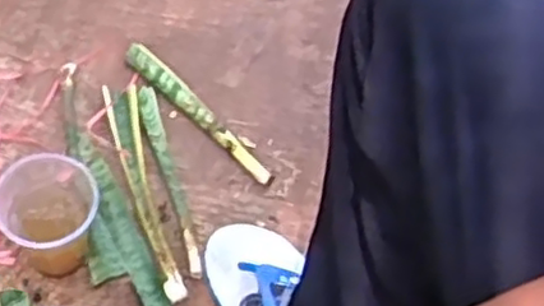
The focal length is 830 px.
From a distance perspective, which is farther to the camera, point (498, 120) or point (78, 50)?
point (78, 50)

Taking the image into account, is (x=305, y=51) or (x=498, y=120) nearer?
(x=498, y=120)

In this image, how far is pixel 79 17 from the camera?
0.976 meters

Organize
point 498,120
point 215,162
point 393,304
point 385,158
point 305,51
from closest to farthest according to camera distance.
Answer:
point 498,120 → point 385,158 → point 393,304 → point 215,162 → point 305,51

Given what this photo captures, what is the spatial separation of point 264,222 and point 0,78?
1.108 feet

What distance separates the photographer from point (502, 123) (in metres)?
0.483

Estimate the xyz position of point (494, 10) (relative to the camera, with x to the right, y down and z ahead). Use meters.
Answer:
(0.129, -0.083, 0.490)

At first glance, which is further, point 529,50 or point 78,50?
point 78,50

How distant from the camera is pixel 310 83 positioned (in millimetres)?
959

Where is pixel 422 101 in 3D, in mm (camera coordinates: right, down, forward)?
(88, -31, 495)

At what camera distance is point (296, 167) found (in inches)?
35.30

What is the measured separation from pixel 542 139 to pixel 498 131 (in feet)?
0.077

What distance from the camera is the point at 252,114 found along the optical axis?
0.934 metres

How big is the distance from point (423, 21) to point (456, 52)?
0.086ft

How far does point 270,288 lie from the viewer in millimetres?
778

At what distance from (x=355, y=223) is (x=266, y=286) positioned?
0.607 ft

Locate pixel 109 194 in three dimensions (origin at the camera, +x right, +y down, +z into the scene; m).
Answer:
(-0.168, 0.043, 0.845)

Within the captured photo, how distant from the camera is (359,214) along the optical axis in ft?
1.998

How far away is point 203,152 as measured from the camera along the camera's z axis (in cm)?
89.0

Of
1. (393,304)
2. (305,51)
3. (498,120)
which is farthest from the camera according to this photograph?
(305,51)

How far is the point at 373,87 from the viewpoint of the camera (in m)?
0.517

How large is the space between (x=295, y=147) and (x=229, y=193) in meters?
0.095

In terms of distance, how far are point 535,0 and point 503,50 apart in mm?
47
